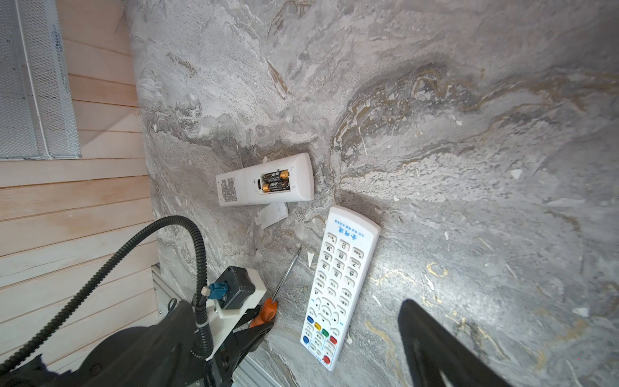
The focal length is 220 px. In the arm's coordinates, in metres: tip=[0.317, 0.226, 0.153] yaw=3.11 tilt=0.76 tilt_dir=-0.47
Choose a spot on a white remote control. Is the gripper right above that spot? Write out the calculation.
White remote control: at (267, 179)
Going straight down, the gripper lands at: (390, 228)
Error right in the picture ≈ -0.139 m
Error up in the picture ≈ 0.034 m
Picture right, in the arm's axes = (cos(yaw), sin(yaw)) = (cos(3.11), sin(3.11)) = (-1.000, 0.032)
Picture up, in the arm's axes = (-sin(yaw), cos(yaw)) = (-0.032, -1.000)
Move = error right × picture right + error up × picture up = -0.139 × (-1.000, 0.032) + 0.034 × (-0.032, -1.000) = (0.138, -0.038) m
New position = tip + move = (0.317, 0.226) + (0.138, -0.038) = (0.455, 0.188) m
Length of the move = √(0.138² + (-0.038)²) = 0.143 m
Lined up (within 0.02 m)? 0.143 ≥ 0.02, so no
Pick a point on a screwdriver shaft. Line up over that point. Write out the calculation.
Screwdriver shaft: at (284, 278)
Going straight down, the gripper lands at: (390, 228)
Error right in the picture ≈ -0.133 m
Error up in the picture ≈ -0.097 m
Picture right, in the arm's axes = (cos(yaw), sin(yaw)) = (cos(3.11), sin(3.11)) = (-1.000, 0.032)
Picture up, in the arm's axes = (-sin(yaw), cos(yaw)) = (-0.032, -1.000)
Move = error right × picture right + error up × picture up = -0.133 × (-1.000, 0.032) + (-0.097) × (-0.032, -1.000) = (0.136, 0.093) m
New position = tip + move = (0.317, 0.226) + (0.136, 0.093) = (0.453, 0.319) m
Length of the move = √(0.136² + 0.093²) = 0.165 m
Lined up already (within 0.02 m)? 0.165 ≥ 0.02, so no
